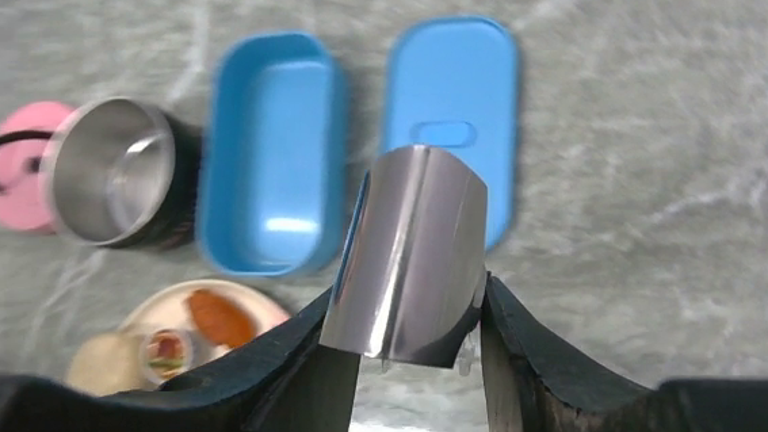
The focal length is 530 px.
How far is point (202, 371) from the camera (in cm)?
8.2
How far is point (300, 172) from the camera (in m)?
0.43
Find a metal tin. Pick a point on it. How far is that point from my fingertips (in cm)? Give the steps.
Where the fingertips would meet: at (420, 286), depth ≈ 14.9 cm
Metal tin: at (123, 161), depth ≈ 46.4 cm
Ahead = object depth − fingertip depth = 46.4 − 14.9 = 31.5 cm
Right of the fingertips ≈ -27.2 cm
Down from the fingertips ≈ -7.0 cm
Distance = √(ahead² + right² + down²) = √(31.5² + (-27.2)² + (-7.0)²) = 42.2 cm
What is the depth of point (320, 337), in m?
0.10
